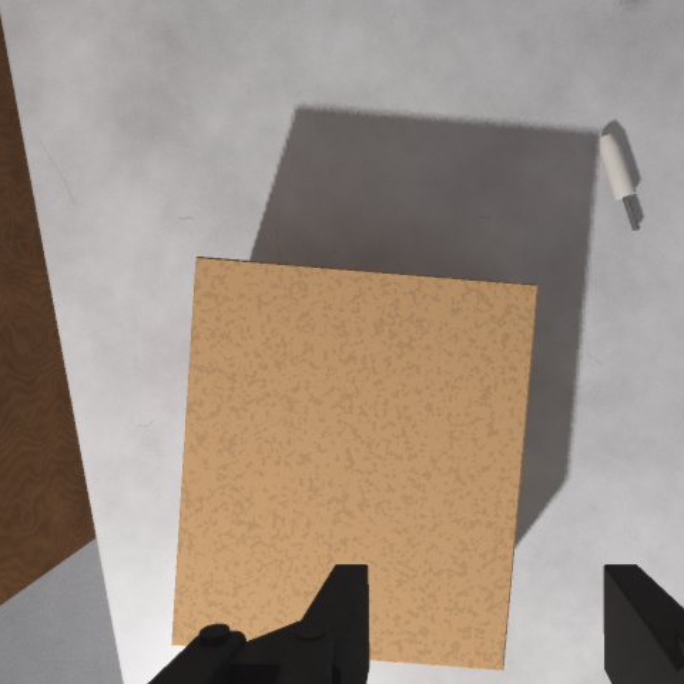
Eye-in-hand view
How far apart sideways are the gripper tips and the box at (354, 452), and in what direction?
A) 4.3 cm right
B) 4.3 cm left
Answer: B)
Tell me how much farther the gripper must advance to line up with the box at (354, 452).
A) 8.1 cm
B) 11.6 cm
Answer: B)
If I want the fingers aimed exactly at the plug at (619, 175), how do I shift them without going forward?
A) 8.2 cm left, 13.8 cm up
B) 8.2 cm right, 13.8 cm down
C) 8.2 cm right, 13.8 cm up
D) 8.2 cm left, 13.8 cm down
Answer: C)
How far in the gripper's pointing direction does the plug at (619, 175) lie beyond the fingertips?
A) 11.3 cm
B) 7.1 cm
C) 28.6 cm
D) 18.0 cm
Answer: D)
Need to know: does aligning with the spot at pixel (240, 247) require a leftward move of the jaws?
A) No
B) Yes
Answer: B)
